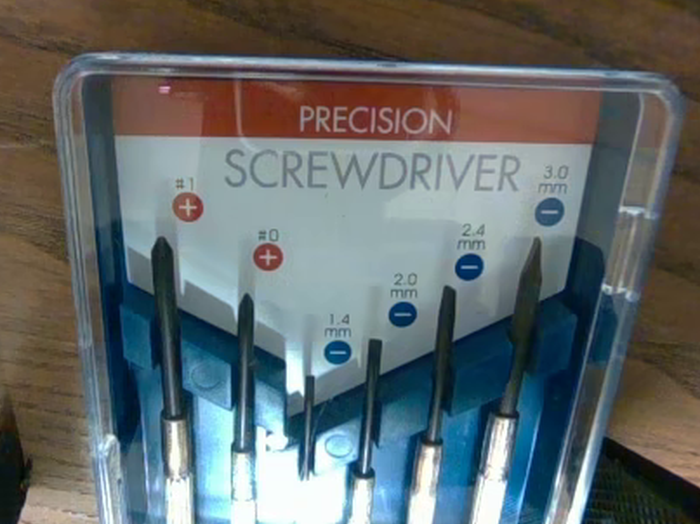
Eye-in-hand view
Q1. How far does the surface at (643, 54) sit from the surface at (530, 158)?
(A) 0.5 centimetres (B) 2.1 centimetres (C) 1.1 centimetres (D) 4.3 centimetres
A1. (B)

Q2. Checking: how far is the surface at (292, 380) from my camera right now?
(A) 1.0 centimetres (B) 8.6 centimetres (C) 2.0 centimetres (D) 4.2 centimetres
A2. (B)

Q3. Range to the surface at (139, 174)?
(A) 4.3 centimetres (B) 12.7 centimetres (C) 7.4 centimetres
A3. (C)

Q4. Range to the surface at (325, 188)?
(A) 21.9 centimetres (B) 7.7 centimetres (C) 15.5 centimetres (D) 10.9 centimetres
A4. (B)

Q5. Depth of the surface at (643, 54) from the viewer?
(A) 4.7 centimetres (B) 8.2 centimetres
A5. (B)

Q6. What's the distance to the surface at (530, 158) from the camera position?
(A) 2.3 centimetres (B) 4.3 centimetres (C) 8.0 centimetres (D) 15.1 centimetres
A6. (C)

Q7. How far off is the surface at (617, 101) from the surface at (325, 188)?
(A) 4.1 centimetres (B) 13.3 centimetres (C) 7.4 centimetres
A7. (A)

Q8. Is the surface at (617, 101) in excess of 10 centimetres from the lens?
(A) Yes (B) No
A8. (B)

